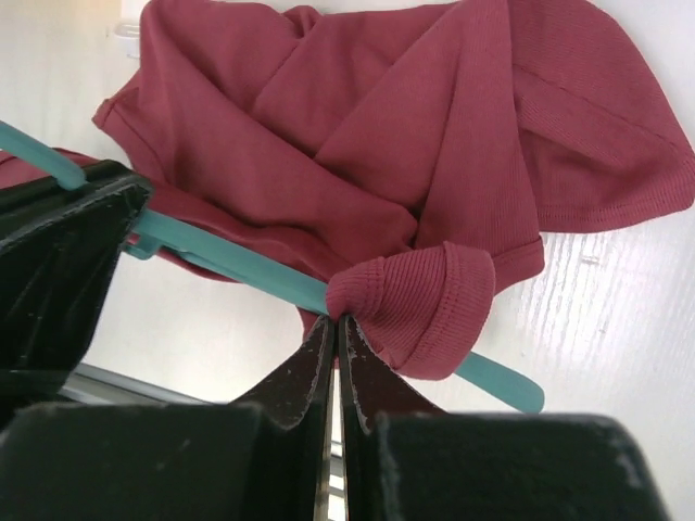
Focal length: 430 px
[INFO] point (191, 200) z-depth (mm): 269
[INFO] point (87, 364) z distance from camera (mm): 378
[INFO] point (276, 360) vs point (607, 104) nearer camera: point (607, 104)
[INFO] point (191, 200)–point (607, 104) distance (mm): 248
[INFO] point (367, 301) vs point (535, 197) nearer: point (367, 301)
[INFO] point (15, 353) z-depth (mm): 143
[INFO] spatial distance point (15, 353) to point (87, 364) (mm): 271
